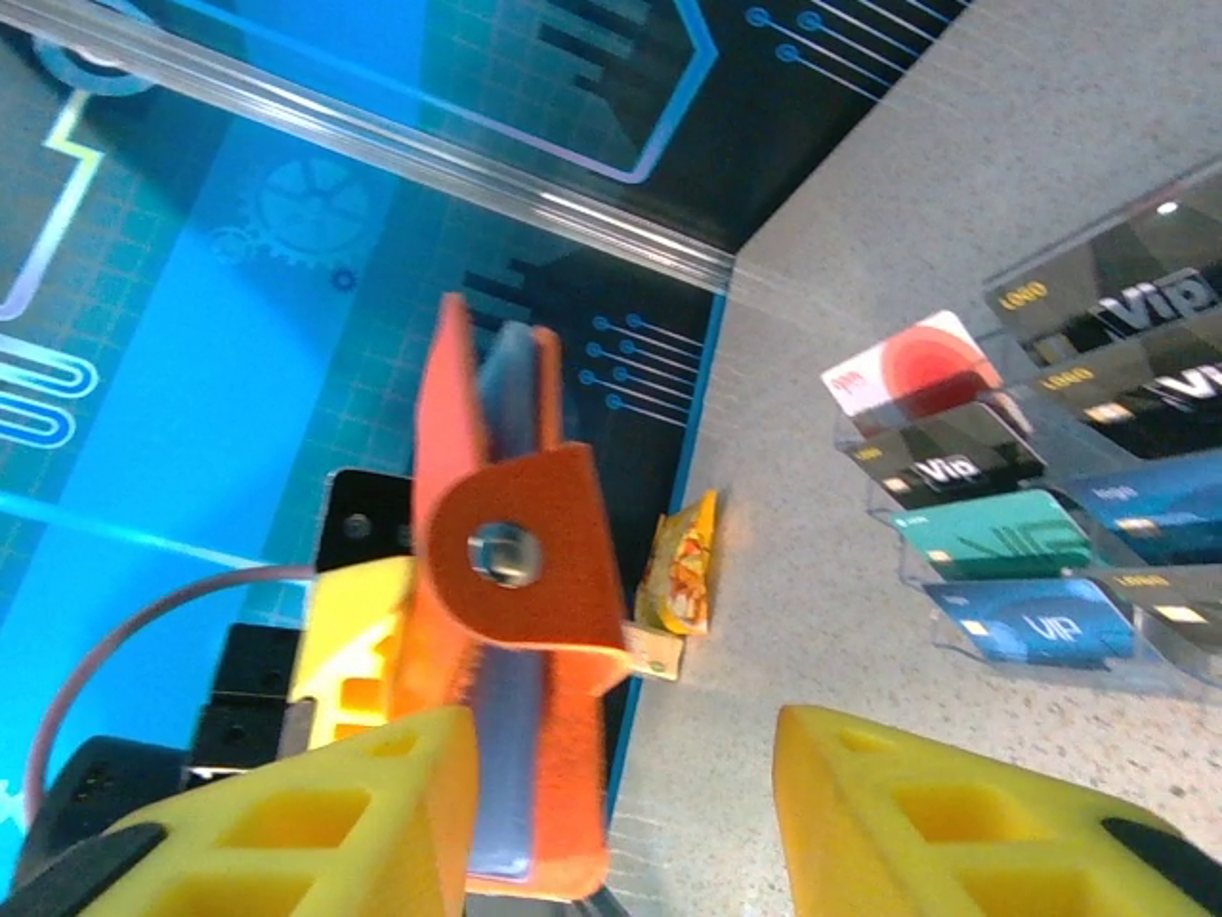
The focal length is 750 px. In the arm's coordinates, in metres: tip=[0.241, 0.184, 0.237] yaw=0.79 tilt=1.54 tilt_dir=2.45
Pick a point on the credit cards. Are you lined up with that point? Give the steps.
Credit cards: pixel (1012, 505)
Where the gripper would land if lowered straight down: right of the image
Gap right in the image ~ -0.015 m
Gap up in the image ~ 0.154 m
Image right, in the arm's axes = (cos(yaw), sin(yaw)) = (cos(0.79), sin(0.79)) = (0.704, 0.710)
Image up, in the arm's axes = (-sin(yaw), cos(yaw)) = (-0.710, 0.704)
Move = gap right * image right + gap up * image up = -0.015 * (0.704, 0.710) + 0.154 * (-0.710, 0.704) = (-0.120, 0.098) m
Target = tip + move = (0.241, 0.184) + (-0.120, 0.098) = (0.121, 0.282) m
Length of the move = sqrt((-0.120)**2 + 0.098**2) = 0.155 m
Lined up (within 0.02 m)? 0.155 >= 0.02, so no
